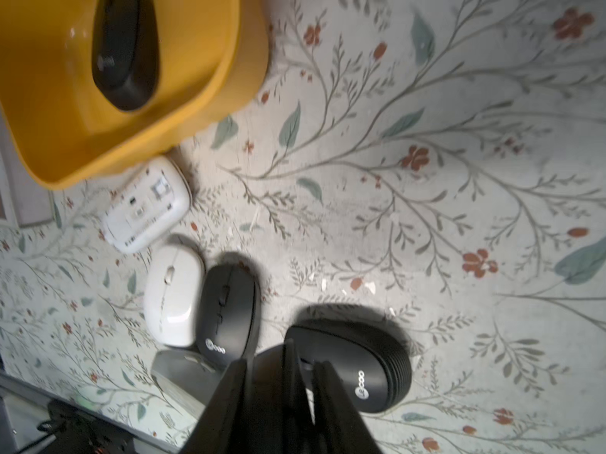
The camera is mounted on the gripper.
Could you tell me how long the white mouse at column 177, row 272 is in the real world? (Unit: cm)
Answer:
9.5 cm
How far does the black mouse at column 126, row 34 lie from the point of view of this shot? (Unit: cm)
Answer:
20.7 cm
